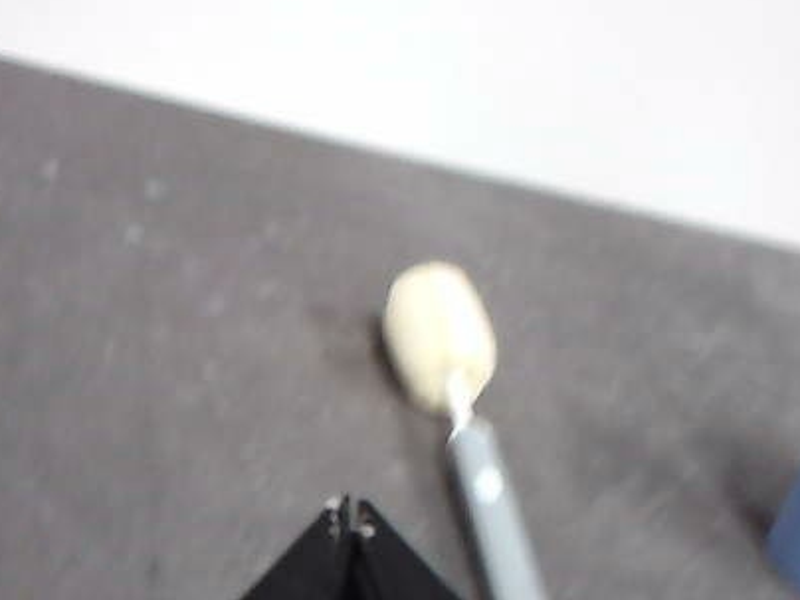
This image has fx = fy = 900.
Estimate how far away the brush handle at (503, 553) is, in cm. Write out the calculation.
Physical size ~ 2.2 cm
Edge pixels: (480, 561), (529, 545)
Apparent size = sqrt((529 - 480)**2 + (561 - 545)**2) = 52 px
Depth = focal length * physical size / apparent size = 900 * 2.2 / 52 = 38.1 cm
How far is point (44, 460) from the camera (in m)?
0.343
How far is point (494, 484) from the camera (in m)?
0.394
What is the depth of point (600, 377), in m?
0.575
